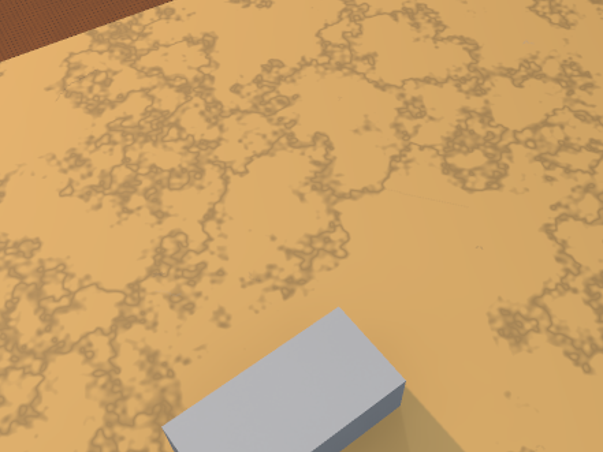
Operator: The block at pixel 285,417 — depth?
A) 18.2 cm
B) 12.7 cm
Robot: A)
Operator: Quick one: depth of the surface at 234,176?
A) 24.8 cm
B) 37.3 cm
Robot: A)
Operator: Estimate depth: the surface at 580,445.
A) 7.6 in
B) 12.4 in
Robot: A)
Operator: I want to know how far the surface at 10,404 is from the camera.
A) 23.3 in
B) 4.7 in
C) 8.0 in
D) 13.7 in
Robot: C)
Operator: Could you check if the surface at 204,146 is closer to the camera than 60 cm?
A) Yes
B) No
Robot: A)
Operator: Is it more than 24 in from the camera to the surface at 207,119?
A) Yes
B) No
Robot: B)
